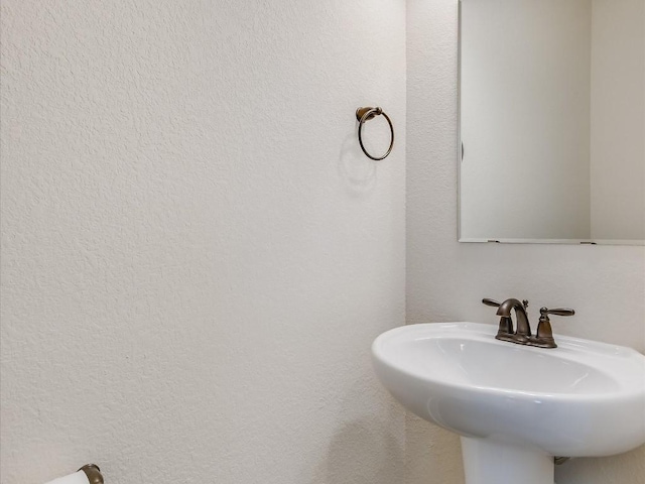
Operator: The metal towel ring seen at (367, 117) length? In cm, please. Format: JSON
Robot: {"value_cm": 13.9}
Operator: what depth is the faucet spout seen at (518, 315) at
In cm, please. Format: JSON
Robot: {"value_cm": 109.0}
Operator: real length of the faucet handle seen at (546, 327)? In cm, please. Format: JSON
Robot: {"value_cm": 9.8}
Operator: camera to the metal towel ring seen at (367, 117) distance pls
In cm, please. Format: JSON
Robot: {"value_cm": 121.3}
